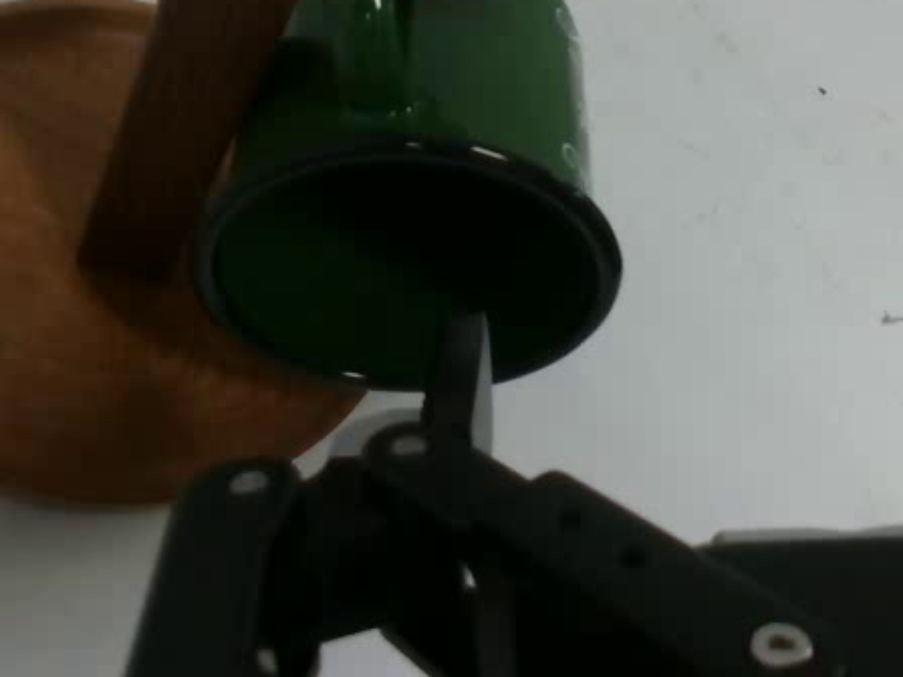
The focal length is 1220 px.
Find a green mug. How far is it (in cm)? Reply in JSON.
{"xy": [408, 192], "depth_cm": 32.0}
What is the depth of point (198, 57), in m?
0.254
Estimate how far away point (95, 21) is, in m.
0.357
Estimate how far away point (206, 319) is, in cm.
33.0
